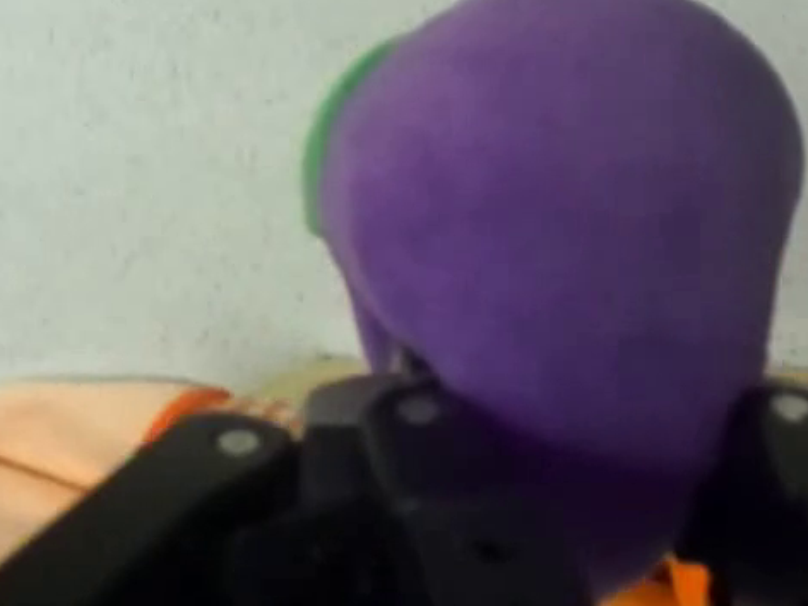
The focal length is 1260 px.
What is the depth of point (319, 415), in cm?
13.1
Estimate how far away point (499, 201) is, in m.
0.134
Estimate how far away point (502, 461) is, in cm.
12.6
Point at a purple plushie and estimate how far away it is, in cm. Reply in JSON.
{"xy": [558, 163], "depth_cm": 13.3}
